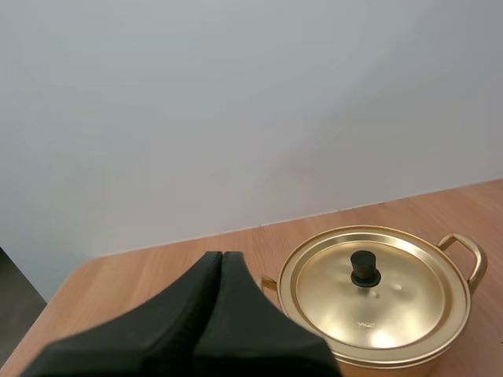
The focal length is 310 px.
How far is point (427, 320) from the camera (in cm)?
24.6
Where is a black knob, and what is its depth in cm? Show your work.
Position in the image: (365, 275)
Endpoints: (365, 250), (366, 286)
Apparent size = sqrt((366 - 365)**2 + (286 - 250)**2) = 36 px
Physical size ~ 3.2 cm
Depth = focal length * physical size / apparent size = 310 * 3.2 / 36 = 27.6 cm
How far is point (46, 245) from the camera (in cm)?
52.5
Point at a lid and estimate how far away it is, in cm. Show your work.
Position in the image: (376, 290)
Endpoints: (311, 238), (444, 350)
Apparent size = sqrt((444 - 311)**2 + (350 - 238)**2) = 174 px
Physical size ~ 16.4 cm
Depth = focal length * physical size / apparent size = 310 * 16.4 / 174 = 29.2 cm
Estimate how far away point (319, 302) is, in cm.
28.2
